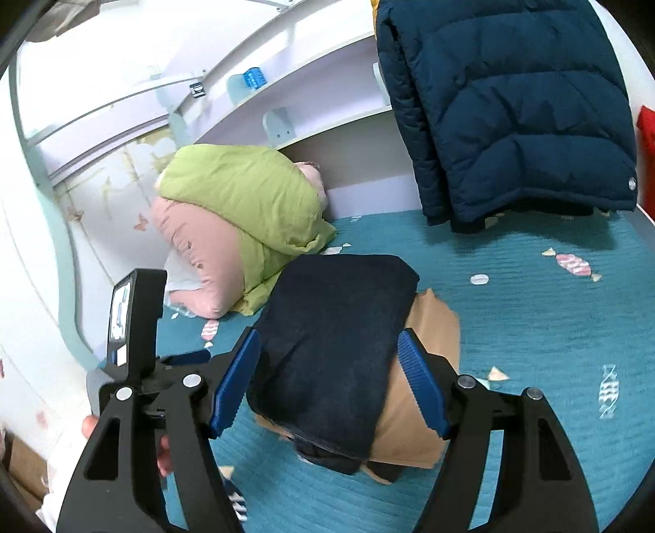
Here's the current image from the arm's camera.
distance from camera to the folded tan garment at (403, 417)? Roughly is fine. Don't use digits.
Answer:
twenty-five centimetres
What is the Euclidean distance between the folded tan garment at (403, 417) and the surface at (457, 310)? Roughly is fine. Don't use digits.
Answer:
twenty-nine centimetres
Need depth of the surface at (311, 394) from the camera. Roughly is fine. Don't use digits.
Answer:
thirty-one centimetres
